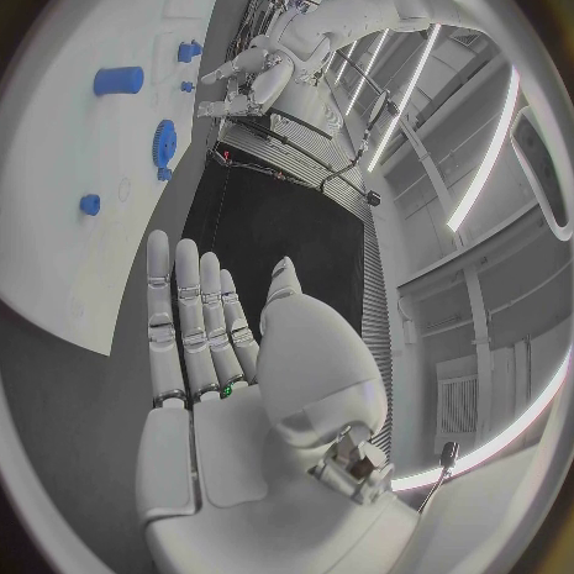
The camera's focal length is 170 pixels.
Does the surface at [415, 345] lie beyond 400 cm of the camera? no
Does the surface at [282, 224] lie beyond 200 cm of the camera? no
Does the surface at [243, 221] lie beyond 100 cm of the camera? no
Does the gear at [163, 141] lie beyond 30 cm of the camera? no
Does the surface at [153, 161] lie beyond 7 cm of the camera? yes
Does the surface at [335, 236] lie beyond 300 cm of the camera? no
